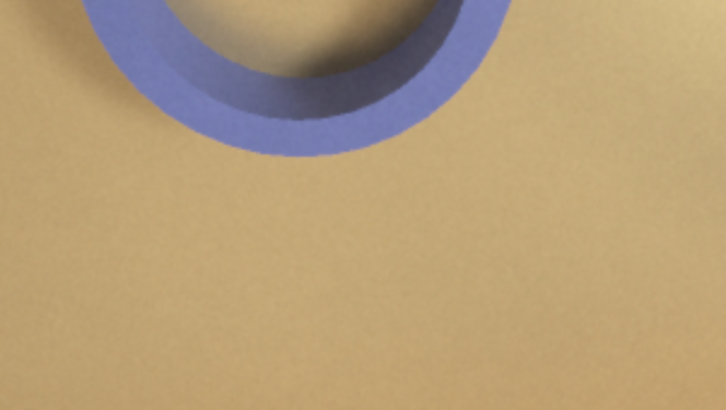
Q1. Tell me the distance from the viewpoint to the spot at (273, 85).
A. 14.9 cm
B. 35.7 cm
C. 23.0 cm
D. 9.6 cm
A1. C. 23.0 cm

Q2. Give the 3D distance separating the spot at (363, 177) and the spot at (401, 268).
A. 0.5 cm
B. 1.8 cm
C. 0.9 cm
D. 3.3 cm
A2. D. 3.3 cm

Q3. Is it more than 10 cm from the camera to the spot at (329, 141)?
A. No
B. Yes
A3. B. Yes

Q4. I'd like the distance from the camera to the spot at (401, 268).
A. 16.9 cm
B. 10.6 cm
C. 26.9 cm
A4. C. 26.9 cm

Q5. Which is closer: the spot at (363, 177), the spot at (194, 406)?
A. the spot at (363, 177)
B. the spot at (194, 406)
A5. A. the spot at (363, 177)

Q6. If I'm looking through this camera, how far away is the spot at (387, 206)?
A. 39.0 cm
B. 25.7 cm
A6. B. 25.7 cm

